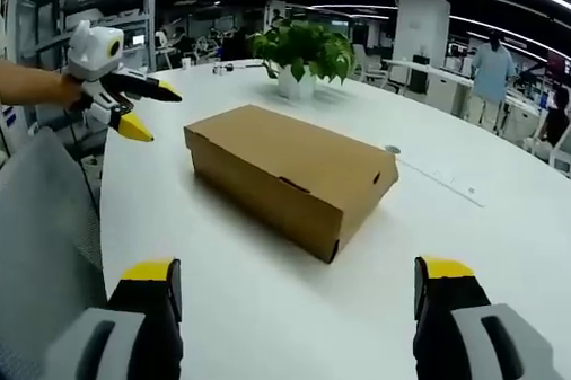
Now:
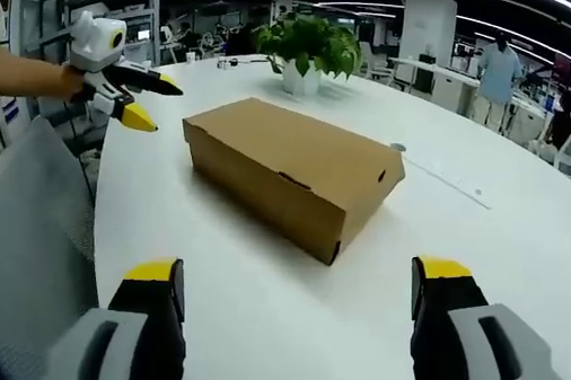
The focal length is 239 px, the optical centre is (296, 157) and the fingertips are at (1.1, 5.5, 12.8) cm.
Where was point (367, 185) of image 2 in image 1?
[362, 187]
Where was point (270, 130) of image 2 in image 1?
[269, 136]
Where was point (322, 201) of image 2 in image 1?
[321, 203]
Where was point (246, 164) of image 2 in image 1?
[247, 169]
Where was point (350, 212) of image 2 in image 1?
[347, 213]
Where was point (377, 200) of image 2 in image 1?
[373, 201]
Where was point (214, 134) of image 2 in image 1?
[215, 141]
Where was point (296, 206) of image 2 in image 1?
[296, 209]
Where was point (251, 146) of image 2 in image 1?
[250, 151]
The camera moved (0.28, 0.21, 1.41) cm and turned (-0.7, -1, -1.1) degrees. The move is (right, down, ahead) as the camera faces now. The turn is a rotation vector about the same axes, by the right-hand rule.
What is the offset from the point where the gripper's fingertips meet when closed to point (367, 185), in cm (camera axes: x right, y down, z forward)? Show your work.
Match in image 1: (362, 187)
Lens distortion: small
Corrected for the turn = (362, 187) rotated by (0.7, 1, 1.1) degrees = (366, 185)
Parallax in x = 366 − 367 = -1 px, too small to triangulate
Depth by eye ≈ 22.8 cm
Right of the camera ≈ 7.0 cm
Down from the camera ≈ 2.8 cm
From the fingertips = (right, down, depth) − fingertips = (7.0, 2.8, 22.8) − (1.1, 5.5, 12.8) = (5.9, -2.7, 10.0) cm
If I closed now, would that point be between the fingertips? no
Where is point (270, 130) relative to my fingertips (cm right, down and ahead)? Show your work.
Match in image 1: (269, 136)
Lens distortion: small
Corrected for the turn = (269, 136) rotated by (0.7, 1, 1.1) degrees = (274, 133)
Parallax in x = 274 − 270 = 4 px, too small to triangulate
Depth by eye ≈ 32.6 cm
Right of the camera ≈ -3.7 cm
Down from the camera ≈ -3.7 cm
From the fingertips = (right, down, depth) − fingertips = (-3.7, -3.7, 32.6) − (1.1, 5.5, 12.8) = (-4.8, -9.2, 19.8) cm
If I closed now, would that point be between the fingertips? no
